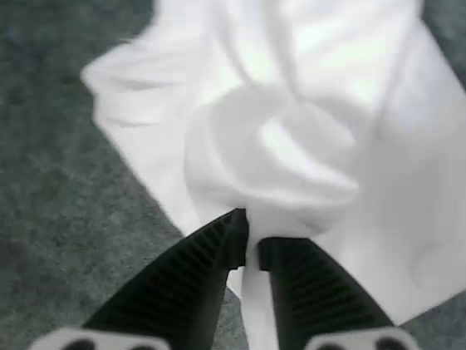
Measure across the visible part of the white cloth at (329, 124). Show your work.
Physical size ≈ 13.8 cm
Opposite edges: (153, 195), (454, 75)
Size in pixels = √((454 - 153)² + (195 - 75)²) = 324 px
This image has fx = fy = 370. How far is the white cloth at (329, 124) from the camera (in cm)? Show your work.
Distance from the camera = focal length · physical size / size in pixels = 370 · 13.8 / 324 = 15.8 cm
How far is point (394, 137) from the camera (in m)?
0.15
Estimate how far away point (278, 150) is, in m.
0.15
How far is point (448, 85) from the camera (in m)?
0.15
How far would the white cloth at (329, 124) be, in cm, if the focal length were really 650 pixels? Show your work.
Distance from the camera = focal length · physical size / size in pixels = 650 · 13.8 / 324 = 27.7 cm
